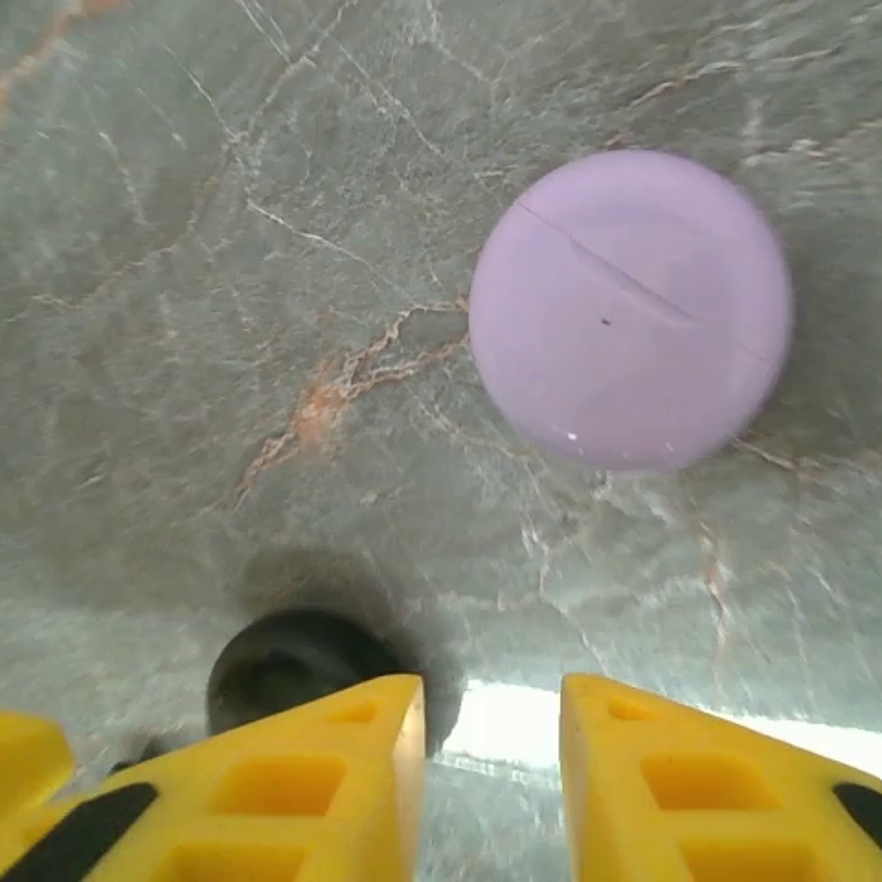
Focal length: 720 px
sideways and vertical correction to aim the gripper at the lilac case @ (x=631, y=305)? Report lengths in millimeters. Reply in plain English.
Slide 20mm right and 44mm up.
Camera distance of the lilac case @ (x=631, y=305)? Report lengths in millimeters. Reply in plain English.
Estimated at 103mm.
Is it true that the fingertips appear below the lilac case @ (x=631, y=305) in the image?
Yes.
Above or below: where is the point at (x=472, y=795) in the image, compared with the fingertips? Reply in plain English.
The point at (x=472, y=795) appears below the fingertips in the image.
